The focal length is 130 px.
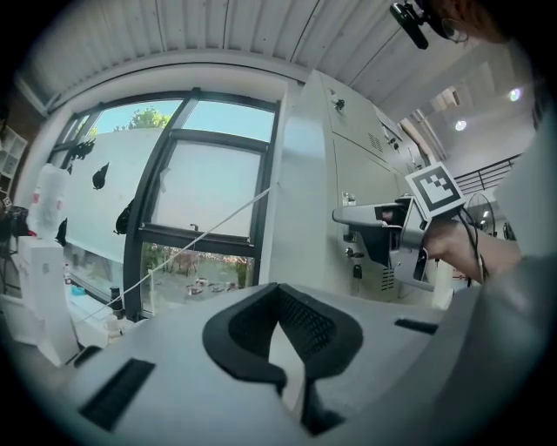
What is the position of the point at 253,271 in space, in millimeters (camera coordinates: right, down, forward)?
(-159, 353, 860)

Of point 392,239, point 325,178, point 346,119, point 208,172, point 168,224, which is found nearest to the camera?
point 392,239

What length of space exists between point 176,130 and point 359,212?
4.519 ft

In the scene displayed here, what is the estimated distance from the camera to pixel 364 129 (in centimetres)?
35.9

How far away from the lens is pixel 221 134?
3.079 ft

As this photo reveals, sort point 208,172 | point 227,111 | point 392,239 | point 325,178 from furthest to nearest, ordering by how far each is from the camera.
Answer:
1. point 227,111
2. point 208,172
3. point 325,178
4. point 392,239

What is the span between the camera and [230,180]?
95.4 cm

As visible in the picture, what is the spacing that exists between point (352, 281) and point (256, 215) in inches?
30.43

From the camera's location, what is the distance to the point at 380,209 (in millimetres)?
159

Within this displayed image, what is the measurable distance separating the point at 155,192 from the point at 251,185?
75.0 cm

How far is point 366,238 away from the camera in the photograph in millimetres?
212

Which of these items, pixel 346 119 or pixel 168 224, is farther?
pixel 168 224

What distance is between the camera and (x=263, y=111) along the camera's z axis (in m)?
1.181

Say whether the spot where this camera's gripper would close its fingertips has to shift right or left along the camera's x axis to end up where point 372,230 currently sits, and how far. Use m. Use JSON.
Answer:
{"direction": "right", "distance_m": 0.161}

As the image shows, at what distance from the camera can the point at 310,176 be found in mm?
335

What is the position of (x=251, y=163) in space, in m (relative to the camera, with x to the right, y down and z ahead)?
(-0.206, -0.473, 1.028)

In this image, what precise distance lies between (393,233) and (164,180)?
4.149ft

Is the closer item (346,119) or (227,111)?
(346,119)

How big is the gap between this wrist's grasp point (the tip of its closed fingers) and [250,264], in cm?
87.2

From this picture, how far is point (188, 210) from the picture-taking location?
832mm

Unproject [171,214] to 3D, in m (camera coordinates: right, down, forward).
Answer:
(-0.758, -0.039, 0.791)

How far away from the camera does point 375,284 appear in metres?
0.263

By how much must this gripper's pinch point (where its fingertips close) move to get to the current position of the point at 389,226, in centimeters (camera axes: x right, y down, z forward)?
(15.1, -4.4, 4.1)

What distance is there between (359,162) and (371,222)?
9.11 inches

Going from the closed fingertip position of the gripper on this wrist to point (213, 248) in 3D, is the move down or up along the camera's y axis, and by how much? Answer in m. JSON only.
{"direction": "down", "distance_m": 0.136}

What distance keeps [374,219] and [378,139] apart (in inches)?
17.59
